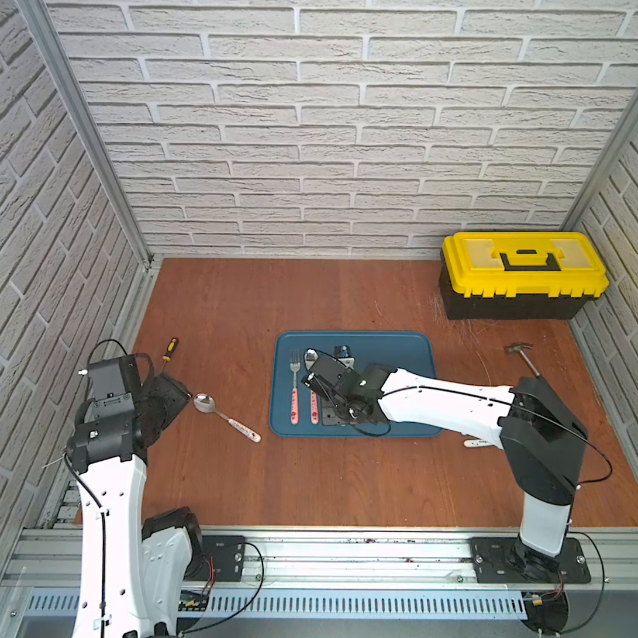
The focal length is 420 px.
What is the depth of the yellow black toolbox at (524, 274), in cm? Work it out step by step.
Physical size ≈ 22.0 cm
Edges: (524, 231), (524, 318)
Apparent size = 318 − 231 = 87 px
Distance = focal length × physical size / apparent size = 420 × 22.0 / 87 = 106.2 cm
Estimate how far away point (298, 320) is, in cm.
109.1
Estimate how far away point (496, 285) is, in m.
0.97
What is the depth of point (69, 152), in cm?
90.5
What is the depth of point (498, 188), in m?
1.09
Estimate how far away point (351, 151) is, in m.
1.01
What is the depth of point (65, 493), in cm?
85.1
